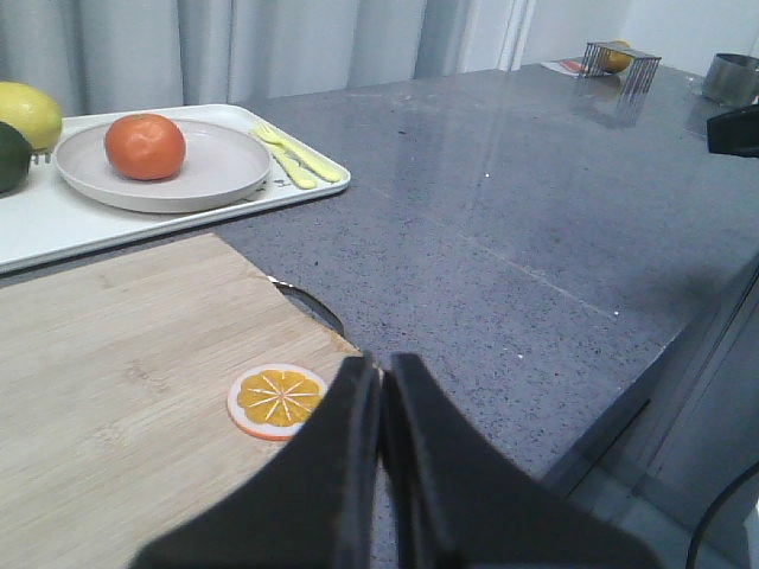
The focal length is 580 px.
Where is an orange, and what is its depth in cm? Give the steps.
Pixel: (146, 147)
Opposite edges: (145, 114), (145, 179)
Size in pixels = 179 - 114 = 65 px
Real size ≈ 6.0 cm
Depth = focal length × real size / size in pixels = 580 × 6.0 / 65 = 53.5 cm
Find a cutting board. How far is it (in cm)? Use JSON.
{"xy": [125, 350], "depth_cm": 35.3}
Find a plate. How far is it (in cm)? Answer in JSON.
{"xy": [228, 162], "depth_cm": 63.5}
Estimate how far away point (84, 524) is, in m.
0.260
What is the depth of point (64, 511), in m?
0.264
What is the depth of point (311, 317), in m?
0.427
